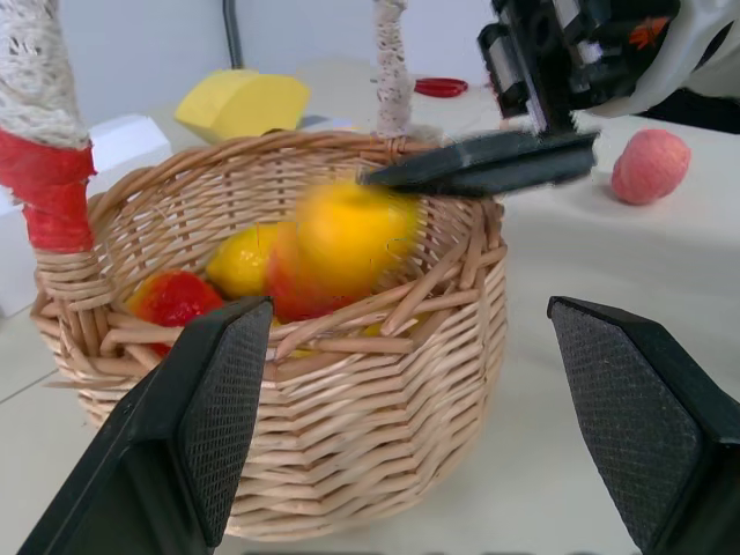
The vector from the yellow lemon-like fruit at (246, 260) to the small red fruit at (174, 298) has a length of 5 cm.
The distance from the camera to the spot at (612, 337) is 8 cm.
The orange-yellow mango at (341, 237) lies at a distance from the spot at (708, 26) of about 13 cm.
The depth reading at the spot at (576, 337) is 9 cm.
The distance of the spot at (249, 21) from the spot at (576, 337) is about 105 cm.
